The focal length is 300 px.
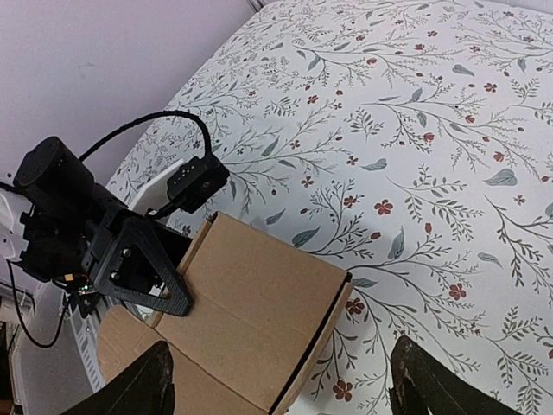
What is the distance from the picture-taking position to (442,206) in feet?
0.78

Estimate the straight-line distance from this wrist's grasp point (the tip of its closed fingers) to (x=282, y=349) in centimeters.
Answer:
7.9

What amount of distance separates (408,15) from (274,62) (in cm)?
25.1

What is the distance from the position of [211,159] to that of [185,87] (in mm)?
483

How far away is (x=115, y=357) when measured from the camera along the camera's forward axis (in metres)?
0.17

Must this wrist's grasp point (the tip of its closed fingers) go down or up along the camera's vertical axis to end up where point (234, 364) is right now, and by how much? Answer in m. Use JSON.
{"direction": "down", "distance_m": 0.047}

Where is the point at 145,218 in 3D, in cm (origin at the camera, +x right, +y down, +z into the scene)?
(-11.1, 1.1, 23.1)

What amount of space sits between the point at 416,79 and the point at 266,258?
0.29 metres

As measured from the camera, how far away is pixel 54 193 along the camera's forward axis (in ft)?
0.67

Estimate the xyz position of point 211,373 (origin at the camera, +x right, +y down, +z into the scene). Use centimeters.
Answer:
(-4.3, 10.7, 16.5)

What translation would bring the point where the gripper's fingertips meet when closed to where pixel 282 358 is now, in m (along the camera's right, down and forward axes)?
(0.002, 0.039, 0.068)

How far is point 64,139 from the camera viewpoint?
52.9 centimetres

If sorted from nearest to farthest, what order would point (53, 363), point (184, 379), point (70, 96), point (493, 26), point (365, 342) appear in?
point (184, 379)
point (365, 342)
point (493, 26)
point (53, 363)
point (70, 96)

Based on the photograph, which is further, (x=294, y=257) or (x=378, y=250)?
(x=378, y=250)

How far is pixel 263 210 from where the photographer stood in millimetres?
337

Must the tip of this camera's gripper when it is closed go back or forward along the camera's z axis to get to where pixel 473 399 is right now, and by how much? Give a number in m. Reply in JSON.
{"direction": "back", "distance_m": 0.044}

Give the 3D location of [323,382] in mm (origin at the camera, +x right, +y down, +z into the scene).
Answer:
(39, 149, 217)

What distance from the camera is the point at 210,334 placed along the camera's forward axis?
0.18m

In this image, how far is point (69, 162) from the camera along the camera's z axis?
212mm

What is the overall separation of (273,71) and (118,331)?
17.72 inches

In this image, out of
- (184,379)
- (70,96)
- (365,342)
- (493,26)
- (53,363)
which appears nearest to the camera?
(184,379)

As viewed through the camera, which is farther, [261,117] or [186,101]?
[186,101]

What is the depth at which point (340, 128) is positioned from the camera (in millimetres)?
339

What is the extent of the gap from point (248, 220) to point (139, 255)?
0.15 m

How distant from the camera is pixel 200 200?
25.5cm

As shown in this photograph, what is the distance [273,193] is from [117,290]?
20.4 cm

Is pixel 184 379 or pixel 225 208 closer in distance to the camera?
pixel 184 379
